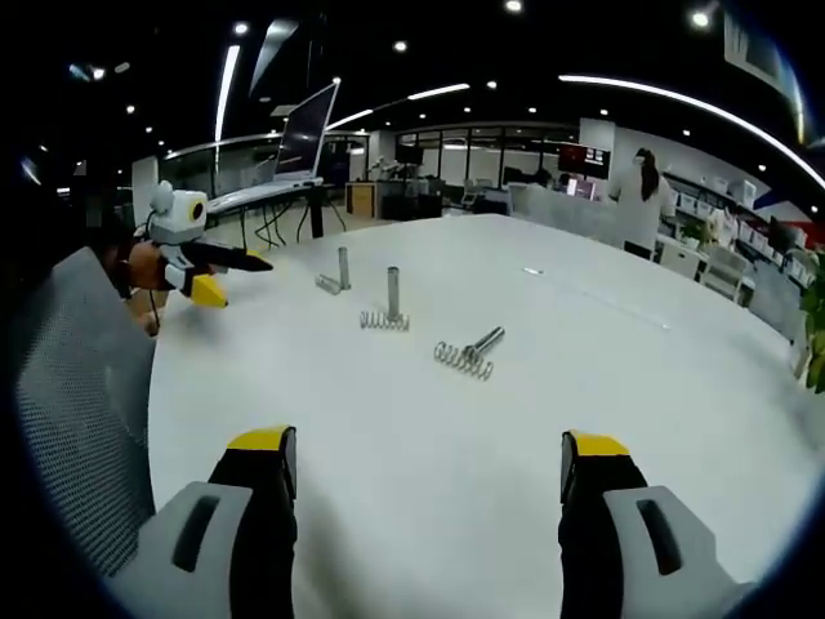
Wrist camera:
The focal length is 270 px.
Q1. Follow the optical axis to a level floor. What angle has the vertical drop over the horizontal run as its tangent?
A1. 28°

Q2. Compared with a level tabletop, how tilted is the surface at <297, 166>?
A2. 78°

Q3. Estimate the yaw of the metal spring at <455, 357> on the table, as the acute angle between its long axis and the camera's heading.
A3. 51°

